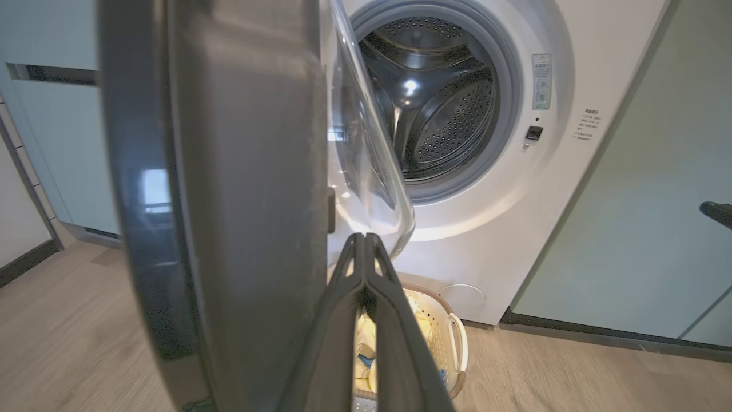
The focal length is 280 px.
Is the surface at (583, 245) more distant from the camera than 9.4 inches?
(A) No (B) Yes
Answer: (B)
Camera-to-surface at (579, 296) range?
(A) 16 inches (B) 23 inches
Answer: (B)
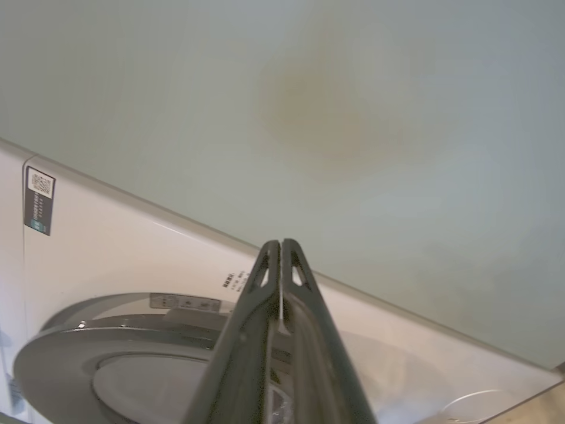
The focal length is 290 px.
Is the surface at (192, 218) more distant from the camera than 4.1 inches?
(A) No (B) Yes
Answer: (B)
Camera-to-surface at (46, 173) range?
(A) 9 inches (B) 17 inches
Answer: (A)
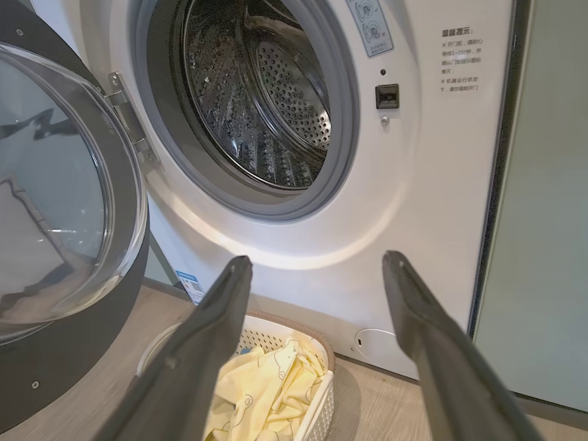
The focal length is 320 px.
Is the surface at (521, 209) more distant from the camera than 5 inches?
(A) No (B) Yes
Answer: (B)
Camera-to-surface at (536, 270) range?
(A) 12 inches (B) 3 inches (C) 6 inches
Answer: (A)
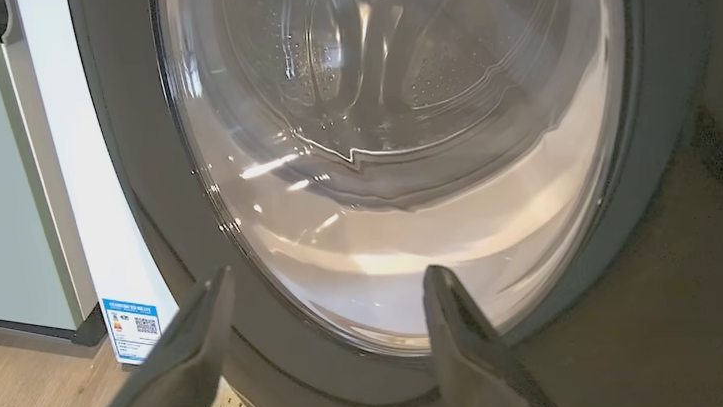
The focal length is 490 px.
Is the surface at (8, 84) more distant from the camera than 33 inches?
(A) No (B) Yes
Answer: (A)
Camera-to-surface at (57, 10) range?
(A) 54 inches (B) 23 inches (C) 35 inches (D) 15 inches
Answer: (D)
